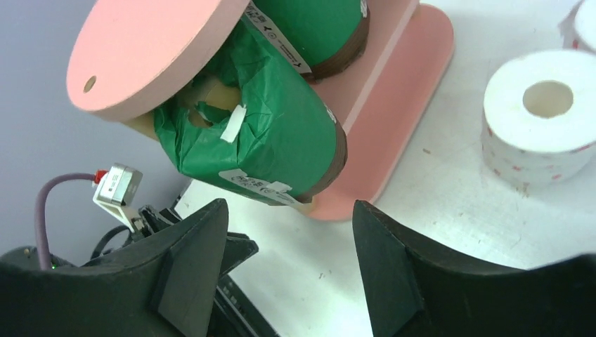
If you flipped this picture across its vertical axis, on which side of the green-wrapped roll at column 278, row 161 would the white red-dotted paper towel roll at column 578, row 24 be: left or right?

left

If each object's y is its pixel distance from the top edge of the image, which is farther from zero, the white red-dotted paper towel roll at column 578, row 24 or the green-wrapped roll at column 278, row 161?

the green-wrapped roll

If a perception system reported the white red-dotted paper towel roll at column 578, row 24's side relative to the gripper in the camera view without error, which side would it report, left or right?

right

